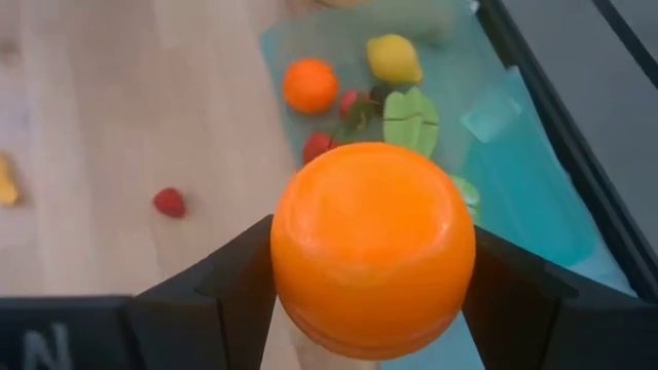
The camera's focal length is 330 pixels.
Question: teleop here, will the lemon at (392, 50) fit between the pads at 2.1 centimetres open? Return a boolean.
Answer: false

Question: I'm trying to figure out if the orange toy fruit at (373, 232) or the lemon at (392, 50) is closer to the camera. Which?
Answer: the orange toy fruit

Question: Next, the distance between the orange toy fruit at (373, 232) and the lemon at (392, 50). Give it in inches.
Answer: 10.8 inches

